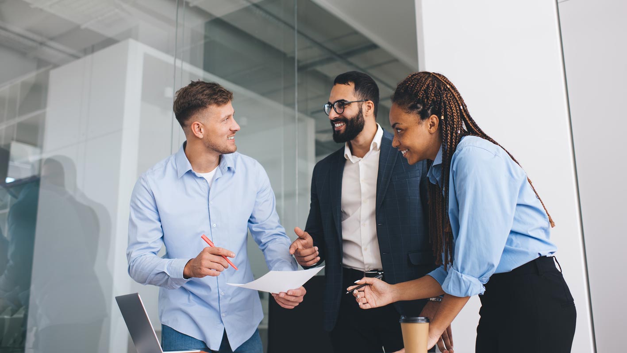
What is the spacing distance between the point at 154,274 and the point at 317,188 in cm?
89

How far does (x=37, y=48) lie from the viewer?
276 centimetres

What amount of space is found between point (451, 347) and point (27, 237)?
7.00 feet

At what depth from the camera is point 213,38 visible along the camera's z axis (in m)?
3.76

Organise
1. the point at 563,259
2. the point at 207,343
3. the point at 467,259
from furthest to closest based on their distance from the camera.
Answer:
the point at 563,259, the point at 207,343, the point at 467,259

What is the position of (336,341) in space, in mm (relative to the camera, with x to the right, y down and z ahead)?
(102, 728, 2213)

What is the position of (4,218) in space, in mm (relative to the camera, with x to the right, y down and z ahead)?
(-1543, 208, 2506)

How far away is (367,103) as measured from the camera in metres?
2.47

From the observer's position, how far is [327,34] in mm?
5191

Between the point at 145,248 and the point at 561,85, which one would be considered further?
the point at 561,85

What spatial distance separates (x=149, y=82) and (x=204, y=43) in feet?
2.11

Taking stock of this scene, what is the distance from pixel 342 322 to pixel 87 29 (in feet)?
7.36

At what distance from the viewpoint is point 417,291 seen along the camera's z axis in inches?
58.0

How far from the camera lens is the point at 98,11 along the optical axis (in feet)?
9.94

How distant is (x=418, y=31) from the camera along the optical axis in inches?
126

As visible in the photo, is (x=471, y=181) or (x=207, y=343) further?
(x=207, y=343)

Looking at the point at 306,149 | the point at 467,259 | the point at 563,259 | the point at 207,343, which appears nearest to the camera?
the point at 467,259

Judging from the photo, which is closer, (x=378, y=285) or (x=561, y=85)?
(x=378, y=285)

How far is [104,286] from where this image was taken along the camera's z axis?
2832mm

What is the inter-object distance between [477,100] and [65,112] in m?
2.32

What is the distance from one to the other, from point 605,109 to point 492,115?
21.6 inches

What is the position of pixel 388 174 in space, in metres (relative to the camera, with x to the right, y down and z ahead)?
(0.33, -0.01, 2.22)

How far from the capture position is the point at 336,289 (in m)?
2.19
